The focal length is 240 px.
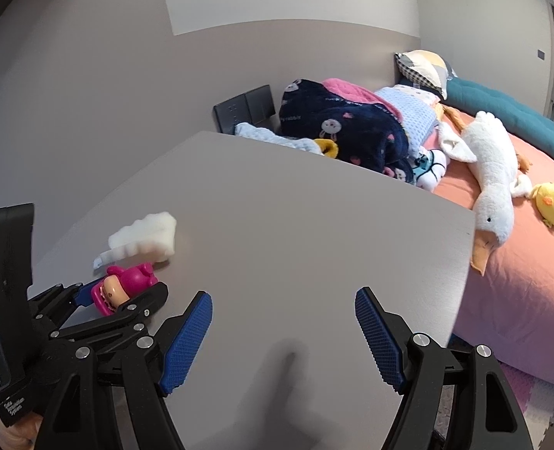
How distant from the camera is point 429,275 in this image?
16.2 centimetres

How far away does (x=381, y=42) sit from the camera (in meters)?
0.91

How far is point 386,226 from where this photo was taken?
0.672 feet

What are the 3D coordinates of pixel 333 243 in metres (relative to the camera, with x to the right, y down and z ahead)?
(0.049, 0.016, 0.202)

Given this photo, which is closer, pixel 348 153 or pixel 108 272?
pixel 108 272

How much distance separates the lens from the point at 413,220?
0.20 metres

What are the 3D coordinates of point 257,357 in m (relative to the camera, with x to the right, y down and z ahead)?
(-0.014, 0.090, 0.144)

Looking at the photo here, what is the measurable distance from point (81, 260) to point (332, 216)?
12.97 inches

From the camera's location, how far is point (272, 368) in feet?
0.45

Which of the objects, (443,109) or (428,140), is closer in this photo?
(428,140)

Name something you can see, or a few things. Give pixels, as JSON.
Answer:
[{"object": "bed", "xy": [535, 301]}]

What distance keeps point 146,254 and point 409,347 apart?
0.681 ft

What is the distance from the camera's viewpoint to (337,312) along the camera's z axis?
15.8 centimetres

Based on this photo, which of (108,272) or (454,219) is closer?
(108,272)

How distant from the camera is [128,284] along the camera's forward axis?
6.38 inches

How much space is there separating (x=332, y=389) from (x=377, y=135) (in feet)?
1.39

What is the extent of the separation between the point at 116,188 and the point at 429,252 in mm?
477

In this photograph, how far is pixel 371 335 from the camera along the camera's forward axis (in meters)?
0.09
